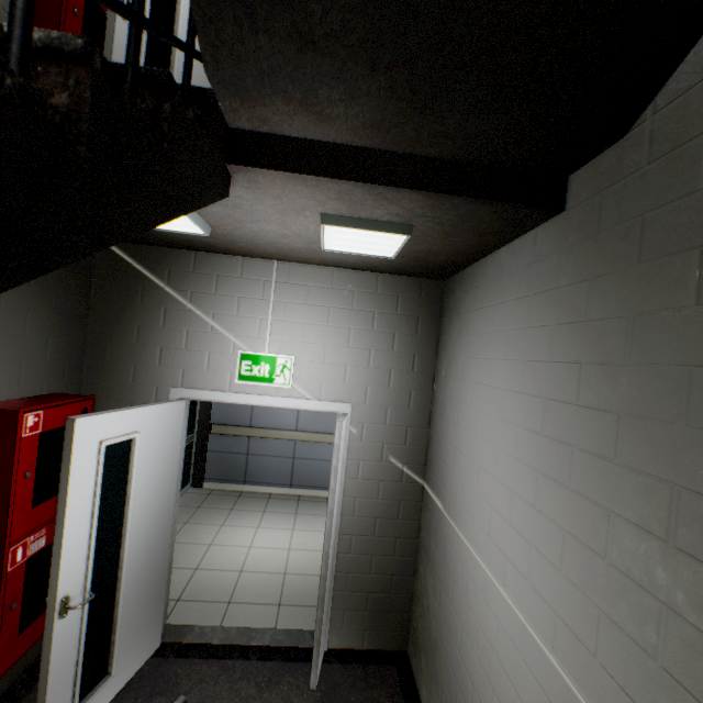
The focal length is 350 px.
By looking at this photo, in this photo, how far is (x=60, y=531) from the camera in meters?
2.01

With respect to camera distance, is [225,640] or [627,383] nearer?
[627,383]

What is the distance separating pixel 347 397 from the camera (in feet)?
10.2

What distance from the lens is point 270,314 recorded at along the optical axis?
305 centimetres

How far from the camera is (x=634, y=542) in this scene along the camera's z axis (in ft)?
3.57

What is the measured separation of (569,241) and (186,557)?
4.91m

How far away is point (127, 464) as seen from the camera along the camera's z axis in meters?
2.45

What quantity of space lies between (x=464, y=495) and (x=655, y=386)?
5.00 feet

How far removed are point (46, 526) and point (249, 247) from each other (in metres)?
2.35

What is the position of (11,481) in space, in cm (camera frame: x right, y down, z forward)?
(-197, 75, 204)

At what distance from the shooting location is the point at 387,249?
2.27 meters

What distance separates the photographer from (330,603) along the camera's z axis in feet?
10.1

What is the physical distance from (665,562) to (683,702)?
322mm

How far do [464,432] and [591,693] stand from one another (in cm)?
138

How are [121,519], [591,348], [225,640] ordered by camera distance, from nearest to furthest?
[591,348] < [121,519] < [225,640]

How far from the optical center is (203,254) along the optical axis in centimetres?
302

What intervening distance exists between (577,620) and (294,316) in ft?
8.44

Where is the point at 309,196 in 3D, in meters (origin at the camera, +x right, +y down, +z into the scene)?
(-0.20, -0.75, 1.70)

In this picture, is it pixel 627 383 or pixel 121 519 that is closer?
pixel 627 383

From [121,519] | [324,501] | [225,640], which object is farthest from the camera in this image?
[324,501]

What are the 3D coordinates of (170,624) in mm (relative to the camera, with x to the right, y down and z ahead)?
(-1641, 2478, 3191)

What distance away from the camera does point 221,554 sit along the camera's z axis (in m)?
4.31

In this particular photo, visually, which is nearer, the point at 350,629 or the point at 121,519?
the point at 121,519
